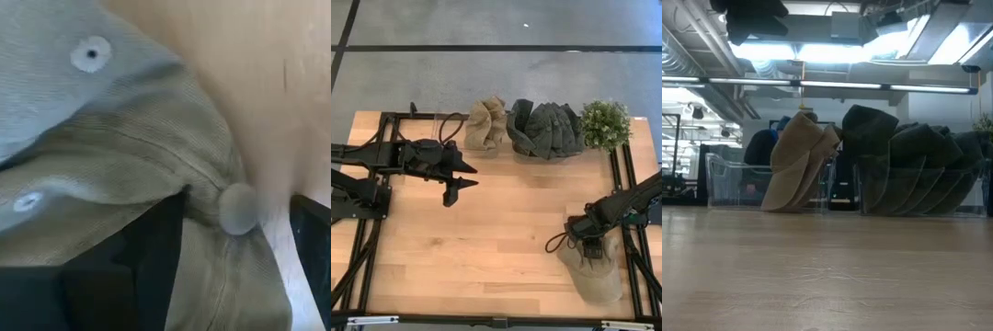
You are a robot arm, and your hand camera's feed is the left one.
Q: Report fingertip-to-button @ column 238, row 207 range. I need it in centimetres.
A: Approx. 1.5 centimeters.
